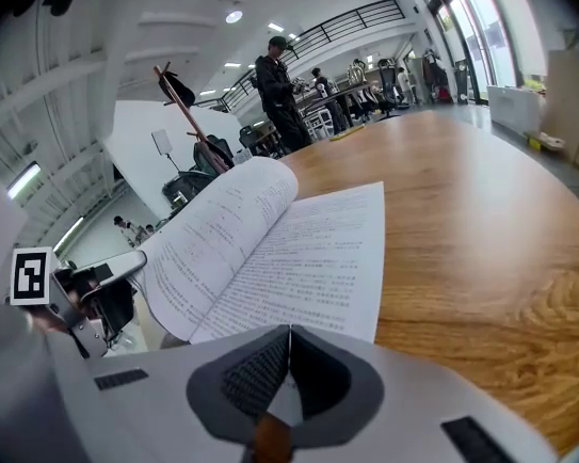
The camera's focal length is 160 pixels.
Operator: How far away does the open book at column 286, row 252 sit from the point where this was shot (cm)?
Robot: ~18.8 cm
Operator: Please determine how far apart the spot at pixel column 357, row 325 and the spot at pixel column 254, row 259 are. [cm]
Robot: ~15.0 cm
Operator: Distance of the spot at pixel column 153, row 205 from the lens (cm)?
Robot: ~233.4 cm
Operator: Depth estimate for the spot at pixel column 258, row 101, please. [cm]
Robot: ~460.1 cm
